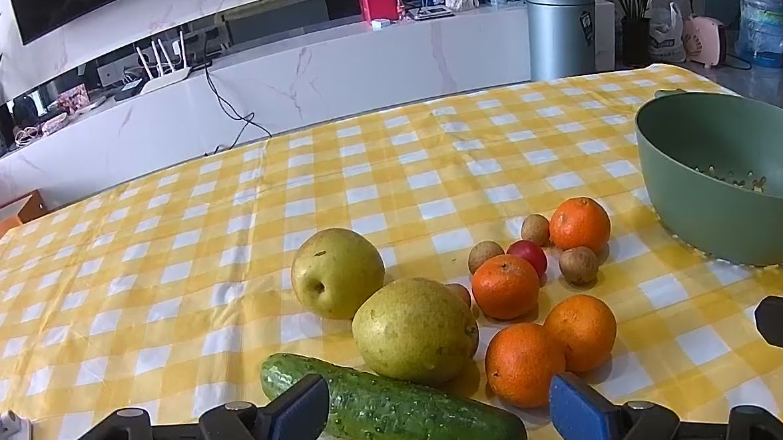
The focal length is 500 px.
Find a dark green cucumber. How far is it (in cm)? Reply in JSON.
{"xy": [419, 422], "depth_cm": 22.8}
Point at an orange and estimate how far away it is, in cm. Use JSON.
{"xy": [522, 359], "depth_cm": 24.4}
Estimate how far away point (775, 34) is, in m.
1.831
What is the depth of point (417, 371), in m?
0.252
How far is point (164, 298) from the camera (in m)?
0.380
